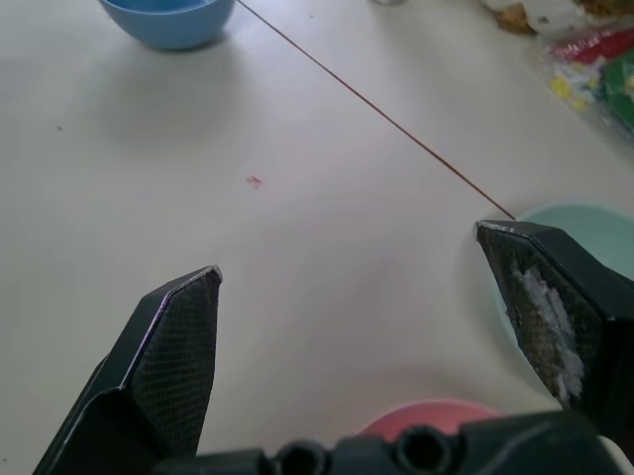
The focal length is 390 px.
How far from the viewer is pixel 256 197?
0.924 feet

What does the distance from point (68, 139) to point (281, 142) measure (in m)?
0.156

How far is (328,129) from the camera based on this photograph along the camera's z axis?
323mm

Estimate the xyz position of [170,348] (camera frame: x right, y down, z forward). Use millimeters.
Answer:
(-26, 21, 72)

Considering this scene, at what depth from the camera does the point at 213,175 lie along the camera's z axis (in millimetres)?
285

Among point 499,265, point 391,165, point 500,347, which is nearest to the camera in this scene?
point 499,265

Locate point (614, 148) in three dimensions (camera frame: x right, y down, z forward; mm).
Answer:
(261, -76, 333)

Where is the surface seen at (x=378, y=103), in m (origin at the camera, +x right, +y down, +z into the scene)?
(0.059, -0.118, 0.344)

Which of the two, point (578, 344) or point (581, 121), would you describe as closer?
point (578, 344)

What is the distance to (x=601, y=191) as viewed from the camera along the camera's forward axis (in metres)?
0.321

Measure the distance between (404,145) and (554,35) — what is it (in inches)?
7.39

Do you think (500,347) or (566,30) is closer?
(500,347)

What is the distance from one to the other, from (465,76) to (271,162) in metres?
0.217

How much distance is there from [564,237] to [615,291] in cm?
1.6

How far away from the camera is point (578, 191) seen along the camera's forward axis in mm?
319

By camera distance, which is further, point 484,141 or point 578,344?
point 484,141

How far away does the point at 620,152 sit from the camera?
0.328 meters

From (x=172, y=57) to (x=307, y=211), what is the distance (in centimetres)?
18.9

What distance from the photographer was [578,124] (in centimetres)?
35.8

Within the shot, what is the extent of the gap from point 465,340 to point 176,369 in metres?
0.215

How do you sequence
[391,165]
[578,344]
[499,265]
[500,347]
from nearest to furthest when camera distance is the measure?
[578,344] → [499,265] → [500,347] → [391,165]

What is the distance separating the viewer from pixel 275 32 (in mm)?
373

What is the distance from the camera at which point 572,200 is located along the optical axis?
31.3 cm
